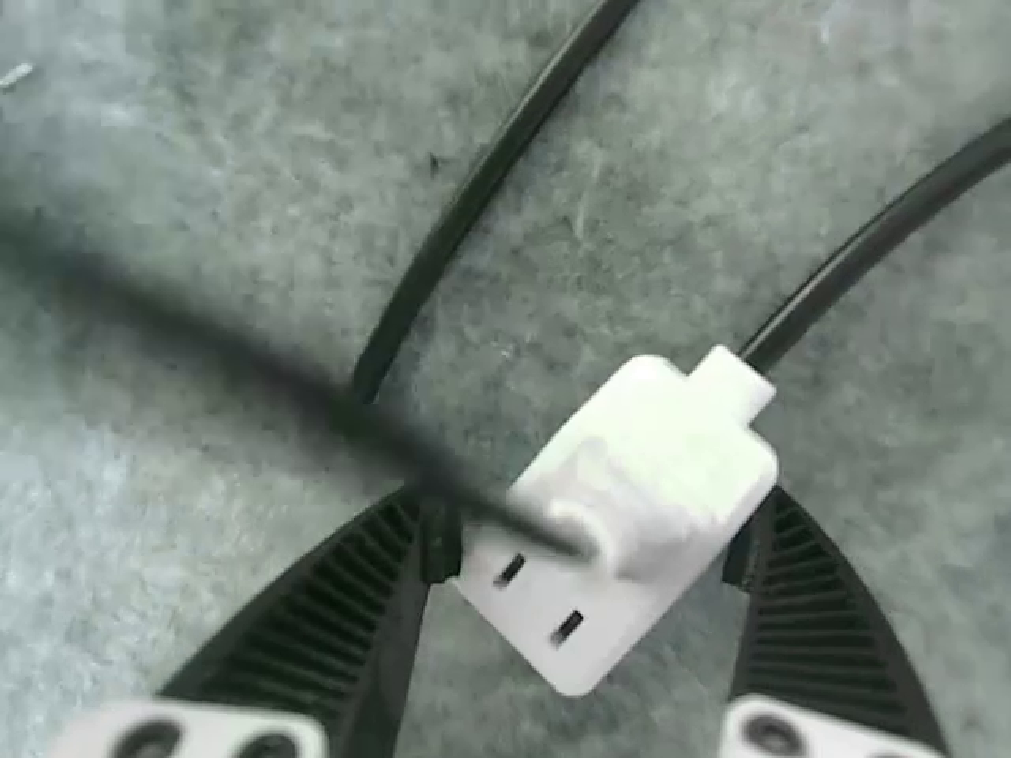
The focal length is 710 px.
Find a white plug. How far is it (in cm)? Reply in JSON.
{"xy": [654, 474], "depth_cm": 10.5}
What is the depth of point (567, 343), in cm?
12.5
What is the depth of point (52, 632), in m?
0.15
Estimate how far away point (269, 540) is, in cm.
14.1
